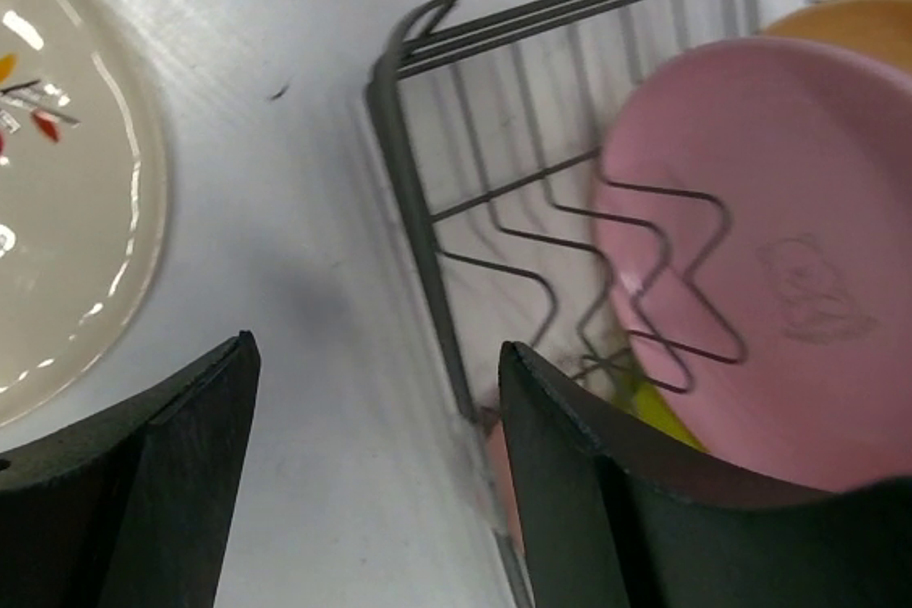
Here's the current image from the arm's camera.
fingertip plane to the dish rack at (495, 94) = 175mm
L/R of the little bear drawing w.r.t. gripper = Right
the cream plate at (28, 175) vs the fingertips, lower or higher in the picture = Higher
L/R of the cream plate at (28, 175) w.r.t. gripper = Left
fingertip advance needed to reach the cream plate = 97mm
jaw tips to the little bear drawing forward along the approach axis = 56mm
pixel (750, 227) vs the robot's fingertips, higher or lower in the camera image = Higher
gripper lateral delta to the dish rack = 48mm to the right
